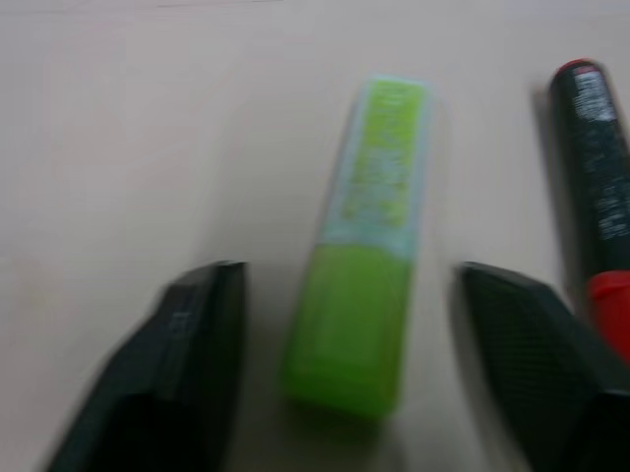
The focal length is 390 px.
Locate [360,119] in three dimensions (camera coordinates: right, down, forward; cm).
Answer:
(1.5, -3.5, 11.7)

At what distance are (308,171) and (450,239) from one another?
0.048 metres

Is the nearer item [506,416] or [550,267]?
[506,416]

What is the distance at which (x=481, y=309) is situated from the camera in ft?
0.276

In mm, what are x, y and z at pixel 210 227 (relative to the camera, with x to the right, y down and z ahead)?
(-29, -2, 112)

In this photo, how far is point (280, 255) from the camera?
0.345ft

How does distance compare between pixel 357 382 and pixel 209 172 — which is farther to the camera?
pixel 209 172

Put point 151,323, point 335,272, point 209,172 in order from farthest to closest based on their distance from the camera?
1. point 209,172
2. point 335,272
3. point 151,323

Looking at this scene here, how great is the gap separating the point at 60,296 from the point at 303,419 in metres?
0.068

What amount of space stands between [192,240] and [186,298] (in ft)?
0.134

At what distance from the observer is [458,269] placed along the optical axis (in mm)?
103

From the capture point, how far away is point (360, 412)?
0.078 metres

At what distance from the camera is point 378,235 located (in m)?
0.092

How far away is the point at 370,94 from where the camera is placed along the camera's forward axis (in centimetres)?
12.3

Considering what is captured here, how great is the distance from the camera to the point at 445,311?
0.097 m

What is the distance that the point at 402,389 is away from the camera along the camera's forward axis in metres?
0.086

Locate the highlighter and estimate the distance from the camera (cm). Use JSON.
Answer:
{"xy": [364, 246], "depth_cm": 9.0}

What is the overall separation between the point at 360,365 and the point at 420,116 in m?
0.082
